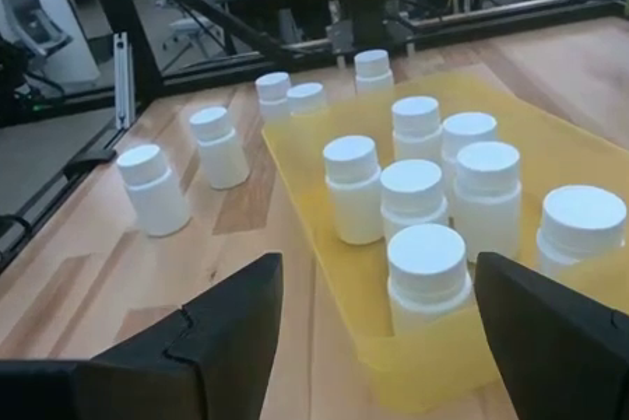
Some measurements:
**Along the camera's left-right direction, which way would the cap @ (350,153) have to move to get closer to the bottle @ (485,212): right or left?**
right

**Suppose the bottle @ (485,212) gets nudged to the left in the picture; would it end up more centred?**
yes

